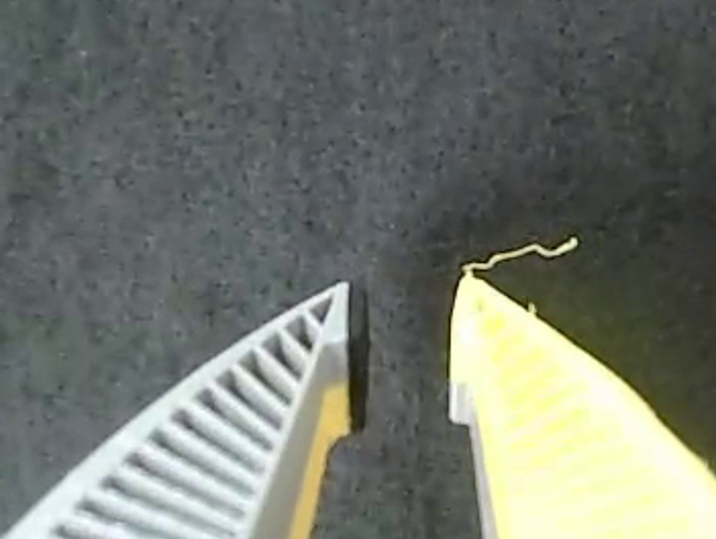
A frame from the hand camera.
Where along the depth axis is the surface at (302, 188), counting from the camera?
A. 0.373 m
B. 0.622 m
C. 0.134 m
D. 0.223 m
C
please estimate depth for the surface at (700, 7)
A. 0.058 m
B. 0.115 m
B
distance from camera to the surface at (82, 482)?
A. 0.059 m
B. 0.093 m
B
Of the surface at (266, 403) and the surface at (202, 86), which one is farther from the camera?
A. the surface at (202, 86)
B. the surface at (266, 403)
A
